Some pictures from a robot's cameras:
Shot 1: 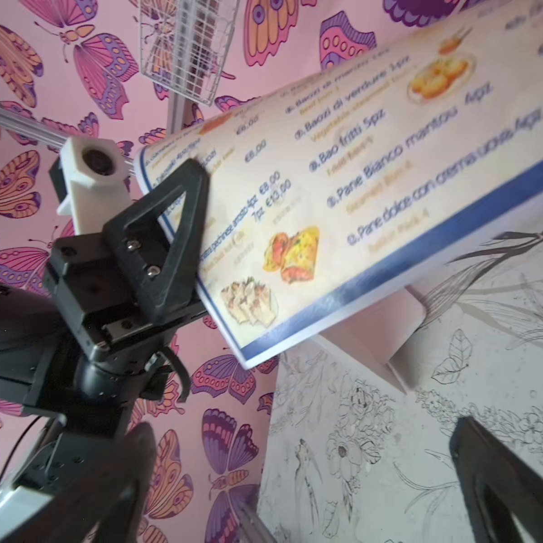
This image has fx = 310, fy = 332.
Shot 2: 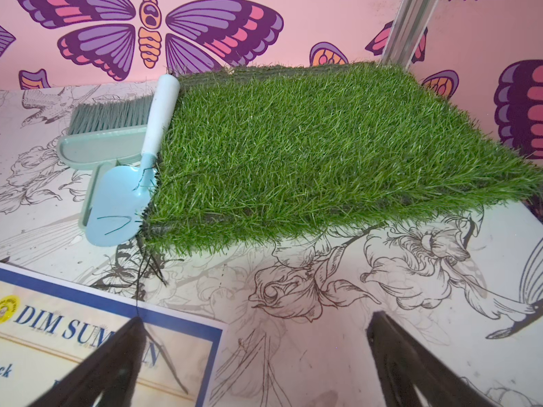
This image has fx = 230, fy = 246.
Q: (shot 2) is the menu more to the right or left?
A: left
